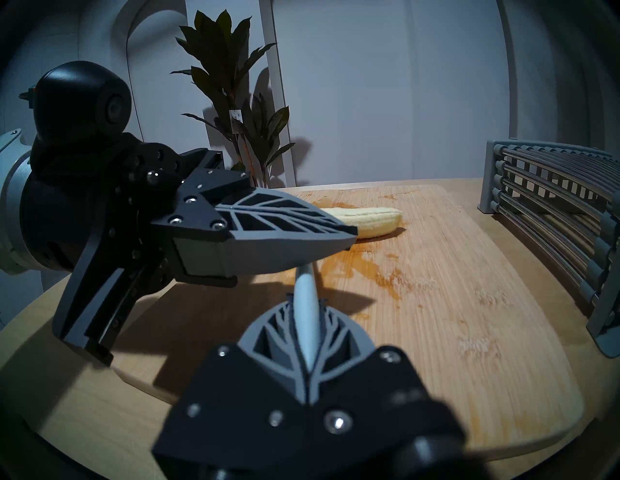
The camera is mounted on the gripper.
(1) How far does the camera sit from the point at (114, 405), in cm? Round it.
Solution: The point at (114, 405) sits about 11 cm away.
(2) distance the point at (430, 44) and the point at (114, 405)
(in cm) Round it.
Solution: Close to 158 cm.
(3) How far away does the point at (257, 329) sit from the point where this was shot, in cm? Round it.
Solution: Depth: 8 cm.
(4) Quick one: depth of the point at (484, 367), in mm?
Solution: About 90 mm from the camera.
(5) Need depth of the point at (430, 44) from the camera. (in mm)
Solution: Maybe 999 mm.
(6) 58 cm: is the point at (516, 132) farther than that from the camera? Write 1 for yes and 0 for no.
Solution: 1
